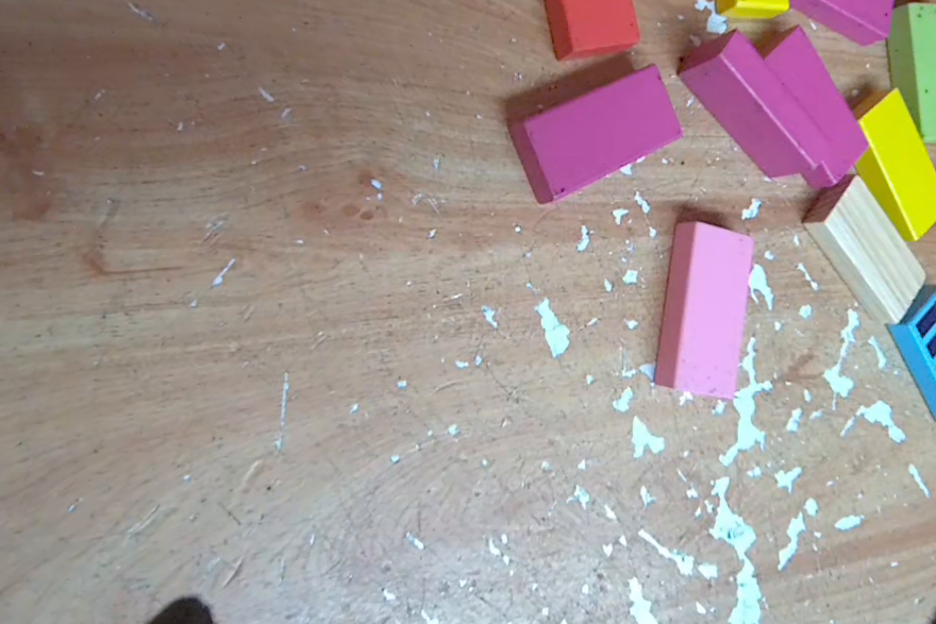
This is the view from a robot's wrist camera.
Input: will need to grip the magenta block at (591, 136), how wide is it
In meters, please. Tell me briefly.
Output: Width-wise, the magenta block at (591, 136) comes in at 0.027 meters.
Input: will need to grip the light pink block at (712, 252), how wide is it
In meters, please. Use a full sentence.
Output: Width-wise, the light pink block at (712, 252) comes in at 0.032 meters.
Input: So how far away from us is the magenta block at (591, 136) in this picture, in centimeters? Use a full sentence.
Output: The magenta block at (591, 136) is at a depth of 25.2 centimeters.
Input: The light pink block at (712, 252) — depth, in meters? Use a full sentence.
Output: From the lens, the light pink block at (712, 252) is about 0.272 meters away.
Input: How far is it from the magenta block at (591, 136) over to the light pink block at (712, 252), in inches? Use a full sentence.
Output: The distance of the magenta block at (591, 136) from the light pink block at (712, 252) is about 2.5 inches.
